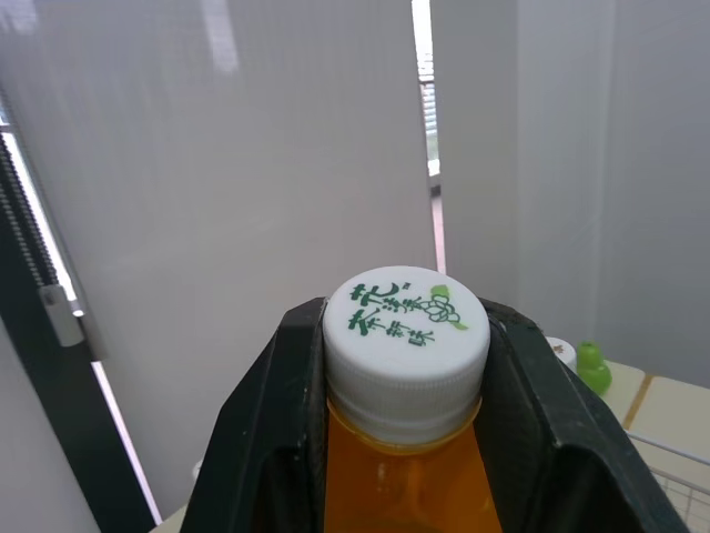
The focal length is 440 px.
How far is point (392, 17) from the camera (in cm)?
85.9
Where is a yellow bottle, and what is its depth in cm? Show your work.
Location: (405, 330)
Opposite edges: (330, 400), (480, 399)
Size in pixels = √((480 − 330)² + (400 − 399)²) = 150 px
Physical size ≈ 2.7 cm
Depth = focal length × physical size / size in pixels = 440 × 2.7 / 150 = 7.9 cm
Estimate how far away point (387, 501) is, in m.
0.084
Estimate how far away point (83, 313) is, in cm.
56.8
